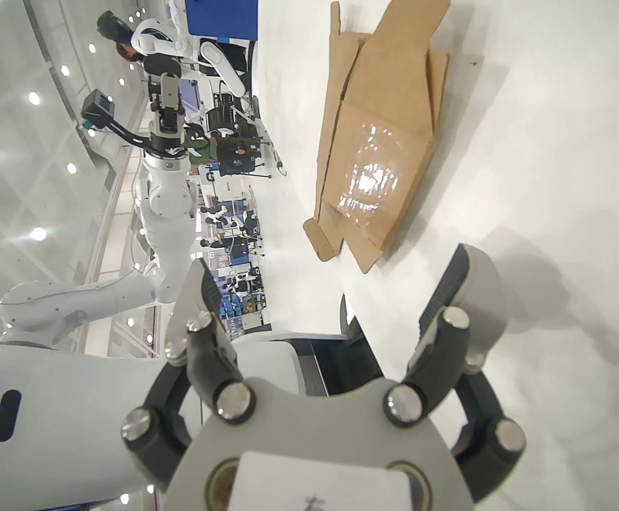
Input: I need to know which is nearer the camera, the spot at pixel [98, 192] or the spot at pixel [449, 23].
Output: the spot at pixel [449, 23]
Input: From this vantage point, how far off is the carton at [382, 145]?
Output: 15.2 centimetres
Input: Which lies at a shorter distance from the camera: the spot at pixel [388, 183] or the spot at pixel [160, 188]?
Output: the spot at pixel [388, 183]
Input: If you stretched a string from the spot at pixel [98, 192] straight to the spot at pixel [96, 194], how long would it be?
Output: 9.4 centimetres
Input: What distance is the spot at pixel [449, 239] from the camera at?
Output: 14.0 centimetres
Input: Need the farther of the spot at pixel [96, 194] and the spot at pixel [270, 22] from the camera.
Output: the spot at pixel [96, 194]
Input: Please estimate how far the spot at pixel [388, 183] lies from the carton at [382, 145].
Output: 2.5 centimetres
